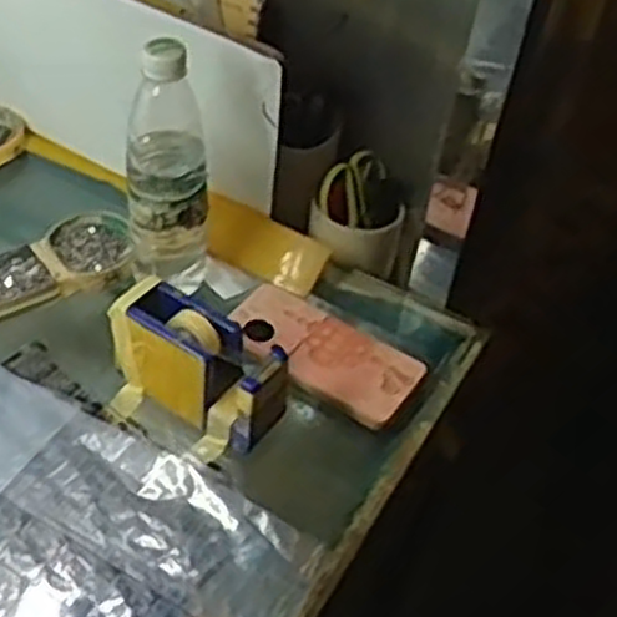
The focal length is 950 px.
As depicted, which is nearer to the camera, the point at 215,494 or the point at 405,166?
the point at 215,494

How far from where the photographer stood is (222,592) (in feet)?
2.06

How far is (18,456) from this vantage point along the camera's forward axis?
0.69 meters

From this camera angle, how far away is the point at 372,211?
907mm

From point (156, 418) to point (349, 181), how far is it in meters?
0.30

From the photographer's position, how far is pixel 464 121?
2.739 ft

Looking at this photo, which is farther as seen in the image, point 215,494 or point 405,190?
point 405,190

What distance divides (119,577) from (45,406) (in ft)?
0.52

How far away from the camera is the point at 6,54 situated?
93.1cm

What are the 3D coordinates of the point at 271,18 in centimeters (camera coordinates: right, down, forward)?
(-3.8, -28.8, 94.1)

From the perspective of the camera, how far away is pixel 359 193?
897mm

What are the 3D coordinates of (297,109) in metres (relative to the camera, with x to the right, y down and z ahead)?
(-0.012, -0.187, 0.893)

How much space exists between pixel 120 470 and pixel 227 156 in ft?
0.98

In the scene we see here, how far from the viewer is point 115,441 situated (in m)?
0.70

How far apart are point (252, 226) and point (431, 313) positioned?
0.18 m

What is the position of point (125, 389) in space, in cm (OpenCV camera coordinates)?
(-14.6, 6.4, 74.5)

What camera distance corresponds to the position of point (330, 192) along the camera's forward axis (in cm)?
90.1

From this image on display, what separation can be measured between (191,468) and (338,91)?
1.402 ft

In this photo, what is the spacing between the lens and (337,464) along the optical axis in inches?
41.52

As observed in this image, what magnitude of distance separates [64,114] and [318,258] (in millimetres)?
315
